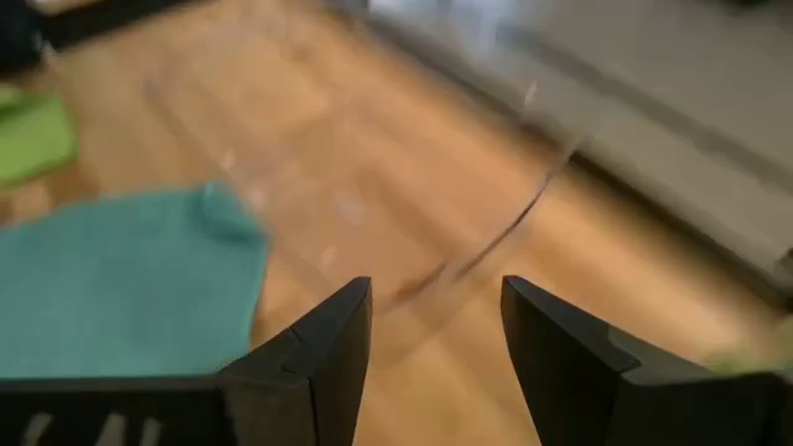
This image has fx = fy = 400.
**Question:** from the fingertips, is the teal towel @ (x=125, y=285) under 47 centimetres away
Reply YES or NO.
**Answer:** YES

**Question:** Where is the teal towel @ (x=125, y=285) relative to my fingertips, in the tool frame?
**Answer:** left: 20.6 centimetres; down: 8.5 centimetres; forward: 15.5 centimetres

